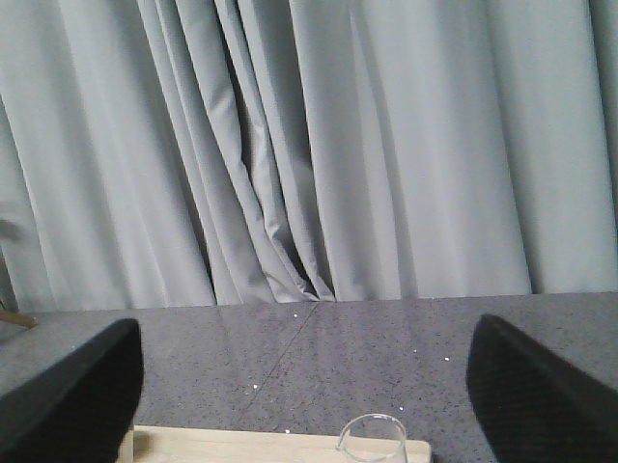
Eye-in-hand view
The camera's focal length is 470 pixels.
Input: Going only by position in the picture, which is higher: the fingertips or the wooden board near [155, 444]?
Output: The fingertips.
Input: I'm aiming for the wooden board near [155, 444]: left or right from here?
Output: Left.
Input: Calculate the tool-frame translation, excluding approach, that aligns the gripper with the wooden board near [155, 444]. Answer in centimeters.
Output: Left by 15.5 cm and down by 30.8 cm.
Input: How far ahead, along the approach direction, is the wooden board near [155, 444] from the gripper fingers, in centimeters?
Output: Approx. 27.4 cm.
